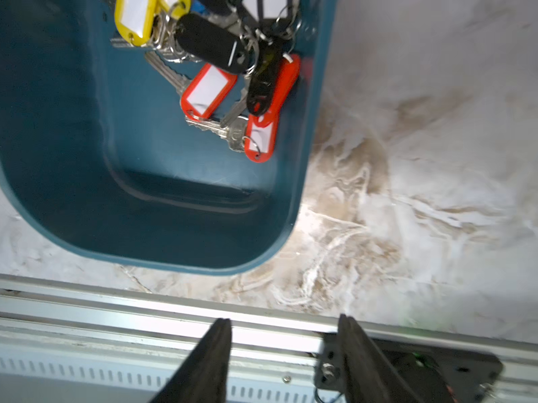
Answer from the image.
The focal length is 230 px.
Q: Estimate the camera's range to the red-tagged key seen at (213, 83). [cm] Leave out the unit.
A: 16.1
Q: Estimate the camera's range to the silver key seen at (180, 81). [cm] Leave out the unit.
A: 16.4
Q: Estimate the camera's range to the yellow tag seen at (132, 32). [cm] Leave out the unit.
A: 14.7
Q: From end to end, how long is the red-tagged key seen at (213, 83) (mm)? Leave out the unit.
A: 40
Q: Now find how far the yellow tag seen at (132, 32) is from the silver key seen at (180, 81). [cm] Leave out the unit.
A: 3.6
